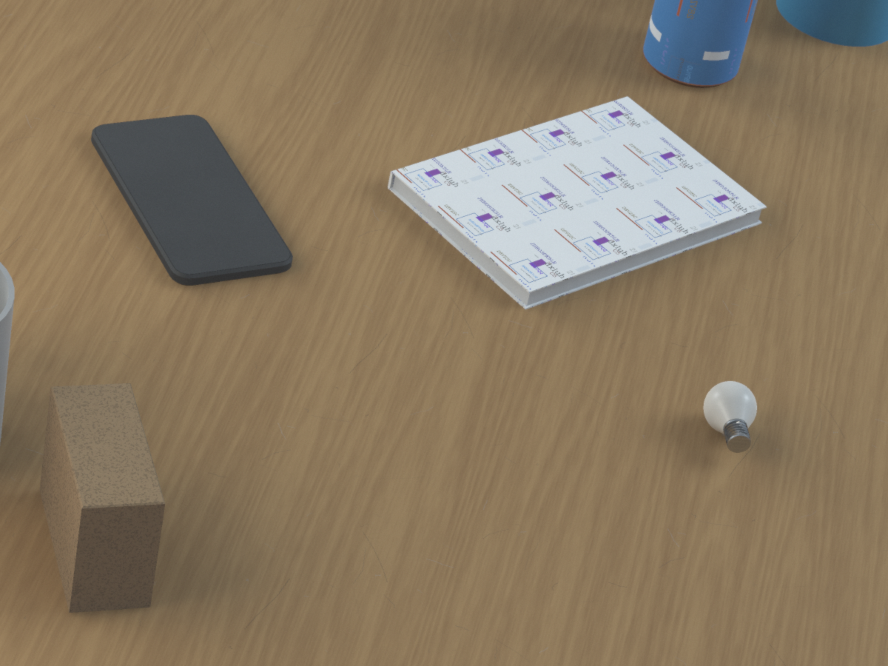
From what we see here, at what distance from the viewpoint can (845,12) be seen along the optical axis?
6.515 ft

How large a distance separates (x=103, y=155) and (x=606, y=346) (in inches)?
12.89

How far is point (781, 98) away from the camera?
1933 mm

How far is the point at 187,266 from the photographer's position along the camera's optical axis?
1.66 meters

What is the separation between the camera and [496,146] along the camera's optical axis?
1.81 meters

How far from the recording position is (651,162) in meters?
1.82

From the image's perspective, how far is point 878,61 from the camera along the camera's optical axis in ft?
6.54

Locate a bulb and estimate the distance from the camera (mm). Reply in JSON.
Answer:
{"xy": [731, 413], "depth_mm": 1616}

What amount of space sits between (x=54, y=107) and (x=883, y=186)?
0.54 m

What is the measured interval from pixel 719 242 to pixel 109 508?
53.2 centimetres

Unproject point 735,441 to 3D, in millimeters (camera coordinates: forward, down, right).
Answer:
(1606, 61, 163)

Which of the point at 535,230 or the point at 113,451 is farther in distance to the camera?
the point at 535,230

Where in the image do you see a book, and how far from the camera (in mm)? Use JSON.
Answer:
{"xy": [576, 200], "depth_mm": 1773}

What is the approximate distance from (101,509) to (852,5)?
80.0cm

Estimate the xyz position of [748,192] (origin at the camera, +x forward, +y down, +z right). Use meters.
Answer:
(1.812, -0.088, 0.192)

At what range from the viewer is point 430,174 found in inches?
69.66

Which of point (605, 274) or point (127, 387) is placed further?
point (605, 274)

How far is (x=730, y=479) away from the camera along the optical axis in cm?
160.6
